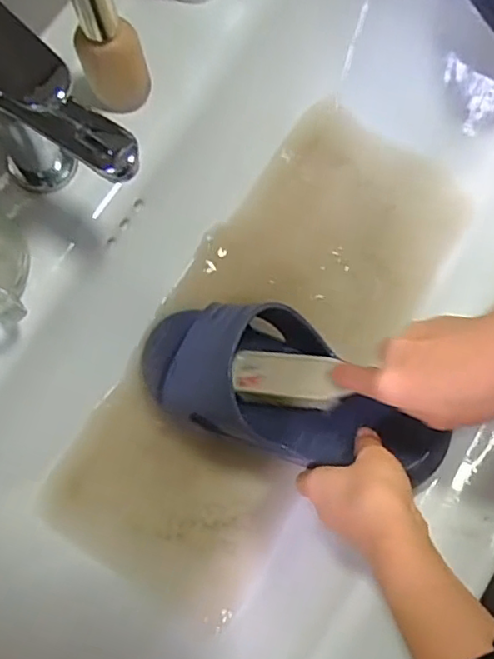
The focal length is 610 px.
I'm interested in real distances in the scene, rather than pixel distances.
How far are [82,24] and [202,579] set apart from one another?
16.57 inches

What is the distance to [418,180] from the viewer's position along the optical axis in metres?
0.615

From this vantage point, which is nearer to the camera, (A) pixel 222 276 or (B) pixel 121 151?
(B) pixel 121 151

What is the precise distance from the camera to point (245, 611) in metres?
0.467

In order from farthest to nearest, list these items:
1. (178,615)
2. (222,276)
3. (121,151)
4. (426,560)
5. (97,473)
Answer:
(222,276)
(97,473)
(178,615)
(121,151)
(426,560)

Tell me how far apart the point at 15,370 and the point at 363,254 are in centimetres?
33.2

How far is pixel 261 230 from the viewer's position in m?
0.609

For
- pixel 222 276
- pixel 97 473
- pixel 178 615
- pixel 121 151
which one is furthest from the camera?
pixel 222 276

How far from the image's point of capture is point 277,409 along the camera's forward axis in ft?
1.611

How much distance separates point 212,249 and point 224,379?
160 mm

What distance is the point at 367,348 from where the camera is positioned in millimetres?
576

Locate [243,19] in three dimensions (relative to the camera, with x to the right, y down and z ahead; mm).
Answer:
(-1, -265, 579)

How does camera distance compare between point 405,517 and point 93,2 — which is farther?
point 93,2

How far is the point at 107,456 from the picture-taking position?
0.550 meters

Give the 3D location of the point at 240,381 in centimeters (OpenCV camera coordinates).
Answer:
(-0.5, 4.3, 49.7)

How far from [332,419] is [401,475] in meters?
0.100

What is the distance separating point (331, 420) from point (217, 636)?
0.195 meters

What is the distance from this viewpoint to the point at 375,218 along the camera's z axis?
616 mm

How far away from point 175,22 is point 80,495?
1.335 feet

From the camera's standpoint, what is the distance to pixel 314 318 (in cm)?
58.7

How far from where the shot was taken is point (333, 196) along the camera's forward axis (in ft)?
2.049

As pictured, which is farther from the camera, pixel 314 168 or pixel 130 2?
pixel 314 168

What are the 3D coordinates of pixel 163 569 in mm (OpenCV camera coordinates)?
(-72, 205, 506)
